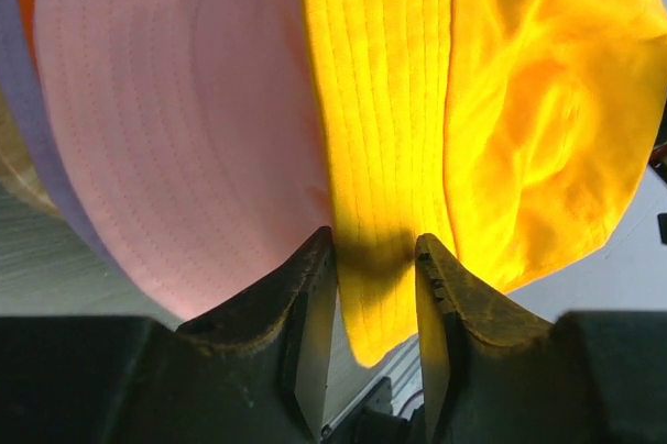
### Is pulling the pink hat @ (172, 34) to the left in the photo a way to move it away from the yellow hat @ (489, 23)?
Yes

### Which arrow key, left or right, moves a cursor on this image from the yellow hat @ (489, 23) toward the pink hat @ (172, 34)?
Left

